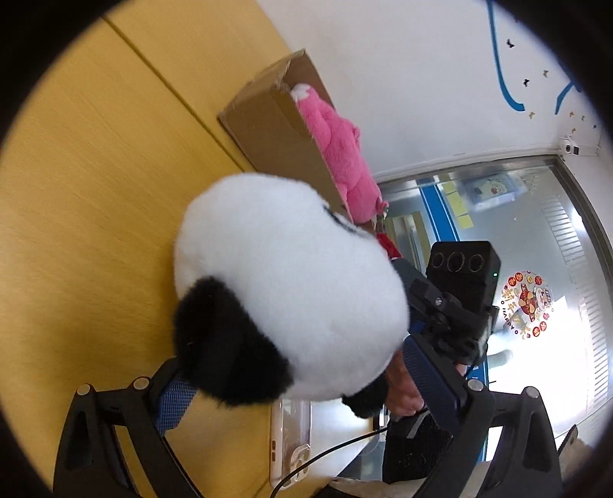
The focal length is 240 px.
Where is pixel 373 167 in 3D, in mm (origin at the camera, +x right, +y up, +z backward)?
(335, 493, -1103)

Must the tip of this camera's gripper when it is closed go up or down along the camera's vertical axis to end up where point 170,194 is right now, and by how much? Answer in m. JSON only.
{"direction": "up", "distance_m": 0.082}

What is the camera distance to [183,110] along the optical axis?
0.143 metres

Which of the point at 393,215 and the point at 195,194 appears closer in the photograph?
the point at 195,194

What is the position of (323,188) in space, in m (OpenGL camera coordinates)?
(0.017, 0.082, -0.246)

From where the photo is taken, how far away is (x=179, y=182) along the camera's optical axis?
142 millimetres

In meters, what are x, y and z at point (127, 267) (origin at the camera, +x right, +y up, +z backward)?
(-0.097, -0.002, -0.099)

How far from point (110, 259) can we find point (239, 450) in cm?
16.3

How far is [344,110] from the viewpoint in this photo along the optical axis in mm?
826

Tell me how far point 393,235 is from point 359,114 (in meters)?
0.592

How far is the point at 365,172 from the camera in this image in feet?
1.499

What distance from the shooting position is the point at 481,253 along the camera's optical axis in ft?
0.567

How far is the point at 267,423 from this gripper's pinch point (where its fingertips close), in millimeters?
127

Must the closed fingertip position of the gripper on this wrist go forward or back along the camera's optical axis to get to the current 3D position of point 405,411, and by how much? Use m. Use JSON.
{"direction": "forward", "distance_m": 0.040}

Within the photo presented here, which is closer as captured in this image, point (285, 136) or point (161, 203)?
point (161, 203)

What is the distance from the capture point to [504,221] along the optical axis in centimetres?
83.6

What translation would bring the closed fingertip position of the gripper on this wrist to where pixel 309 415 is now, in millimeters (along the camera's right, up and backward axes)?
(2, -153, -118)

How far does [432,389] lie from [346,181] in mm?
420

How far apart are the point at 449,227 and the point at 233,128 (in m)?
1.075

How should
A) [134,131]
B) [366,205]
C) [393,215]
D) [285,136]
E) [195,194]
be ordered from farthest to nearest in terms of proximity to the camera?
[393,215], [366,205], [285,136], [195,194], [134,131]

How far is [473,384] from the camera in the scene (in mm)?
62

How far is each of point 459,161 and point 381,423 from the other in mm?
1257

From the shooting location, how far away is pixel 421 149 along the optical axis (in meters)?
0.969

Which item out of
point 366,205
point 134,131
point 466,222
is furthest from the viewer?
point 466,222

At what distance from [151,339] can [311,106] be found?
391 mm

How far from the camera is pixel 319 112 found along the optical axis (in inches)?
13.62
